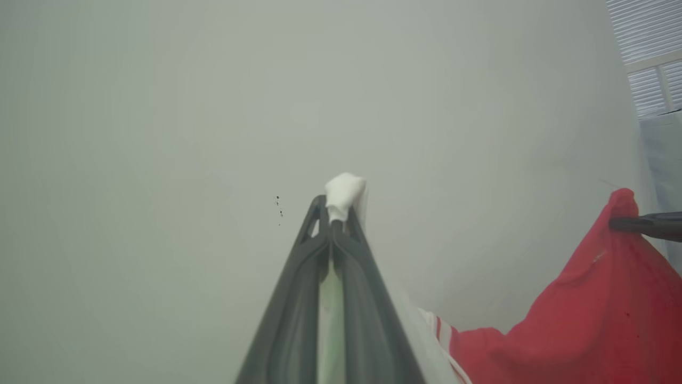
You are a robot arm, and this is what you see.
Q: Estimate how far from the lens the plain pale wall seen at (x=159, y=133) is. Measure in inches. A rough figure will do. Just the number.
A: 17
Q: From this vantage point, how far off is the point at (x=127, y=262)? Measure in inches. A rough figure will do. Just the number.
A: 15
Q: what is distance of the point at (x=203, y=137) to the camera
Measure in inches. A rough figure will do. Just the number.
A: 18
